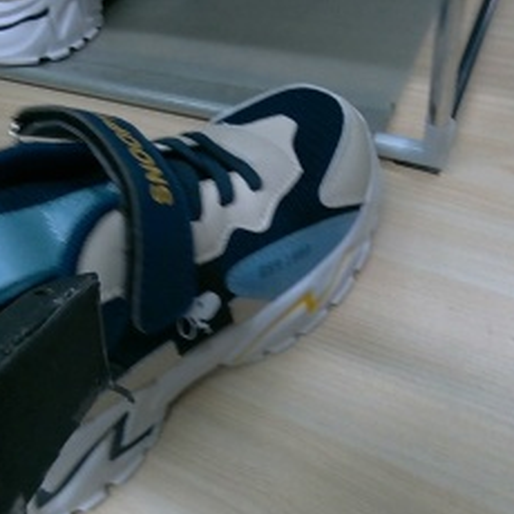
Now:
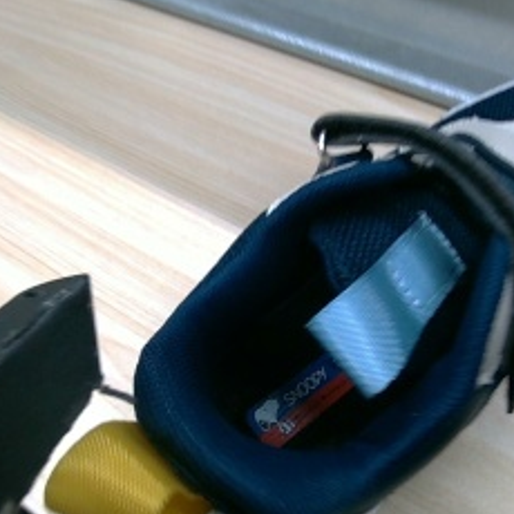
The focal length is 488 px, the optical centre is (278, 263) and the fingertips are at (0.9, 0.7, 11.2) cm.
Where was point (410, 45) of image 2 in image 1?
[236, 85]
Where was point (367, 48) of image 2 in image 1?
[200, 92]
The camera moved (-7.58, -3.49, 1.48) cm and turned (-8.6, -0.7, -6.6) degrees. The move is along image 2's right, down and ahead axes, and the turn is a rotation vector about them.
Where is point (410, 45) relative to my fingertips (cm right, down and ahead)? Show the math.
In image 1: (236, 85)
Lens distortion: small
Corrected for the turn = (236, 85) rotated by (8.6, 0.7, 6.6) degrees = (266, -7)
Parallax in x = 266 - 410 = -144 px
Pixels from centre = 266 - 278 = -12 px
Depth = (focal length * move right - pixels from centre * move ahead) / parallax = (488 * (-7.58) - (-12) * 1.48) / (-144) = (-3699.04 - (-17.76)) / (-144) = -3681.28 / (-144) = 25.6 cm
Right of the camera = (x - centre x) * depth / focal length = (410 - 278) * 25.6 / 488 = 6.9 cm
Down from the camera = (y - centre y) * depth / focal length = (45 - 263) * 25.6 / 488 = -11.4 cm
From the fingertips = (right, down, depth) - fingertips = (6.9, -11.4, 25.6) - (0.9, 0.7, 11.2) = (6.0, -12.1, 14.4) cm
Would the fingertips close on that exact spot? no
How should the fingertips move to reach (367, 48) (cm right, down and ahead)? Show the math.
In image 1: (200, 92)
Lens distortion: small
Corrected for the turn = (200, 92) rotated by (8.6, 0.7, 6.6) degrees = (227, -3)
Parallax in x = 227 - 367 = -140 px
Pixels from centre = 227 - 278 = -51 px
Depth = (focal length * move right - pixels from centre * move ahead) / parallax = (488 * (-7.58) - (-51) * 1.48) / (-140) = (-3699.04 - (-75.48)) / (-140) = -3623.56 / (-140) = 25.9 cm
Right of the camera = (x - centre x) * depth / focal length = (367 - 278) * 25.9 / 488 = 4.7 cm
Down from the camera = (y - centre y) * depth / focal length = (48 - 263) * 25.9 / 488 = -11.4 cm
From the fingertips = (right, down, depth) - fingertips = (4.7, -11.4, 25.9) - (0.9, 0.7, 11.2) = (3.8, -12.1, 14.7) cm
Would the fingertips close on that exact spot? no
